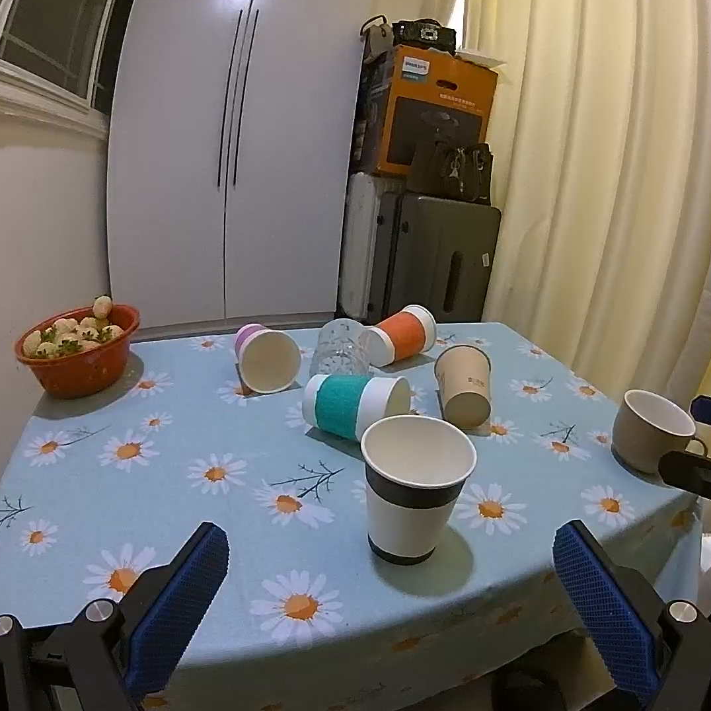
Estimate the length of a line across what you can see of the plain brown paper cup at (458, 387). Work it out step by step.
Real size ≈ 5.8 cm
Edges: (438, 387), (490, 387)
Apparent size = 490 − 438 = 52 px
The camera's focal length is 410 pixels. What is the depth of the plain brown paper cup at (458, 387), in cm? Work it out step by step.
Depth = focal length × real size / apparent size = 410 × 5.8 / 52 = 45.7 cm
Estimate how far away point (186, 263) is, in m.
1.45
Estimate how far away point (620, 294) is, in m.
1.01
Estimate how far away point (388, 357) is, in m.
0.54
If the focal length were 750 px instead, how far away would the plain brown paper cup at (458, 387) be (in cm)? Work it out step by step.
Depth = focal length × real size / apparent size = 750 × 5.8 / 52 = 83.7 cm
